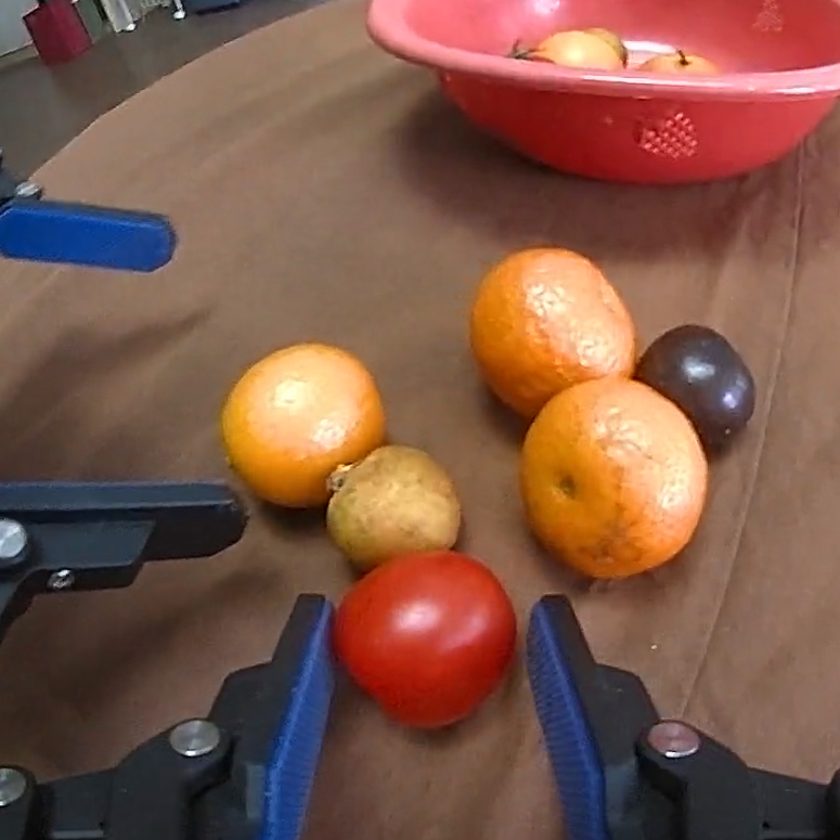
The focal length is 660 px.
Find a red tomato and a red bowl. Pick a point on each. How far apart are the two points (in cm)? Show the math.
Red tomato: at (425, 631), depth ≈ 10.7 cm
Red bowl: at (786, 34), depth ≈ 21.3 cm
Offset in the image plane ≈ 25.7 cm
Depth offset = 21.3 - 10.7 = 10.6 cm
Distance = √(offset in the image plane² + depth offset²) = √(25.7² + 10.6²) = 27.8 cm
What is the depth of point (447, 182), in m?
0.224
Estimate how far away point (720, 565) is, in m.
0.129
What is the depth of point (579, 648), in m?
0.101
